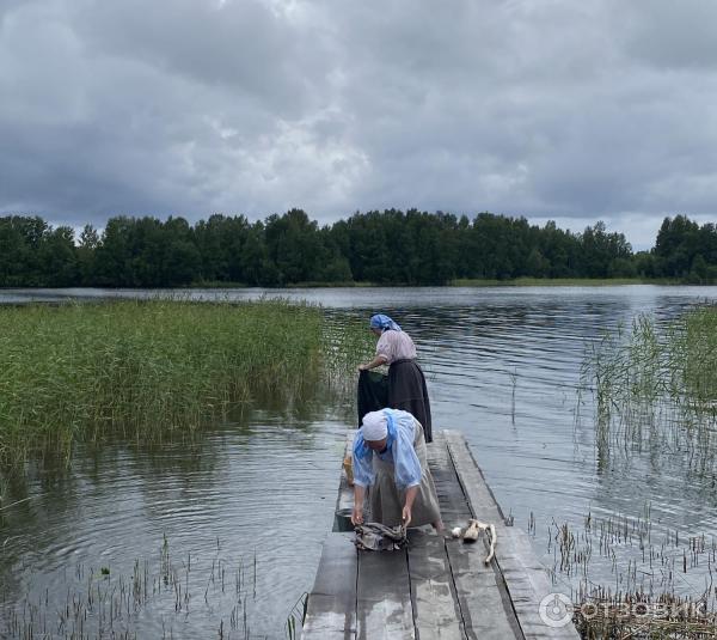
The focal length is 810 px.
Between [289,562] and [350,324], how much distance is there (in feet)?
65.8

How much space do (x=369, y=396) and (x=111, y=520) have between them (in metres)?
3.76

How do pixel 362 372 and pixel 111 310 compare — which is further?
pixel 111 310

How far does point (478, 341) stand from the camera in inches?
1368

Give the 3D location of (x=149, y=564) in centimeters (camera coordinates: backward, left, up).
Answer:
(-912, 234, -274)

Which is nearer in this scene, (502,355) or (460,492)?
(460,492)

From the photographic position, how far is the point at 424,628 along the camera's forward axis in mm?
5516

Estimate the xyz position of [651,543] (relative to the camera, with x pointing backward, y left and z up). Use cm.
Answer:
(-970, -350, -266)

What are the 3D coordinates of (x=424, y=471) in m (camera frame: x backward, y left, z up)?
(-7.73, -0.63, -1.44)

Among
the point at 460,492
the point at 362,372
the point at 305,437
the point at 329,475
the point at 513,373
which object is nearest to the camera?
the point at 460,492

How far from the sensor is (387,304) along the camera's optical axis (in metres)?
68.5

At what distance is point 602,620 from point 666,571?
8.26 feet

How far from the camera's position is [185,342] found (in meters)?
18.9

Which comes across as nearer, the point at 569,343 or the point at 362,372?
the point at 362,372

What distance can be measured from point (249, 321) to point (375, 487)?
1550 cm

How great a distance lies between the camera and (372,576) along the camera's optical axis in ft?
21.4

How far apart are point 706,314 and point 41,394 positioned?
16.2 metres

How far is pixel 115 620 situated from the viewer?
7.70 meters

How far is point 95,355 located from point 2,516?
5935mm

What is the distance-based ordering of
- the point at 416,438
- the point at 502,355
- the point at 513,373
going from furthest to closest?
the point at 502,355 > the point at 513,373 > the point at 416,438

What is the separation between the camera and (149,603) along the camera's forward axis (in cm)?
808

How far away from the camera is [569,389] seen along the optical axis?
850 inches

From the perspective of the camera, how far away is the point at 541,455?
14.6m
